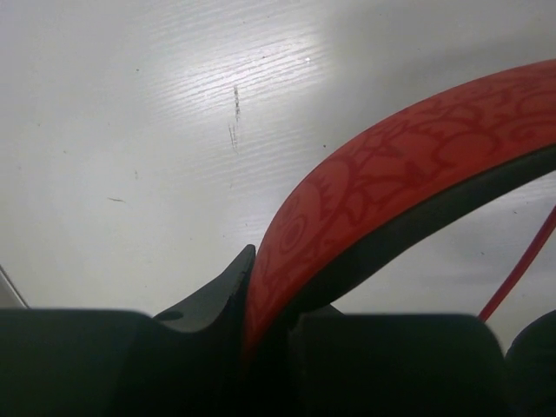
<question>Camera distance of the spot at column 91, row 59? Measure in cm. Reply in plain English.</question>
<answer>I'd estimate 26.0 cm.</answer>
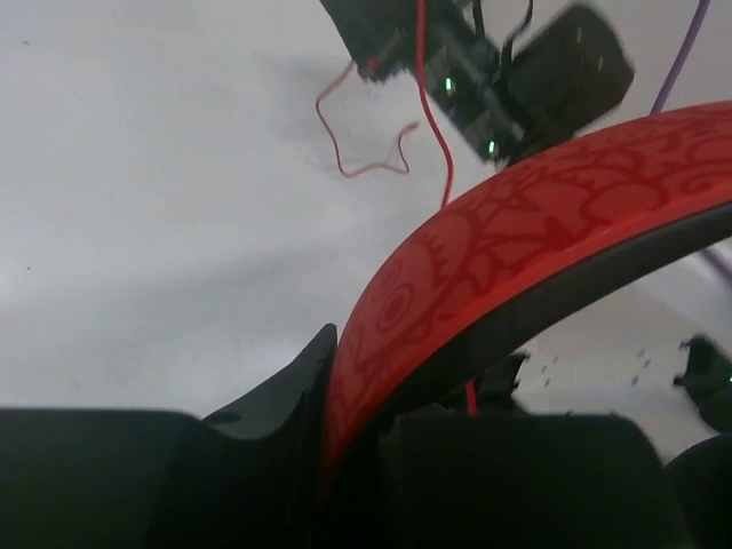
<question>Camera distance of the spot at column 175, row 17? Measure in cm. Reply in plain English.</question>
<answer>I'd estimate 44.1 cm.</answer>
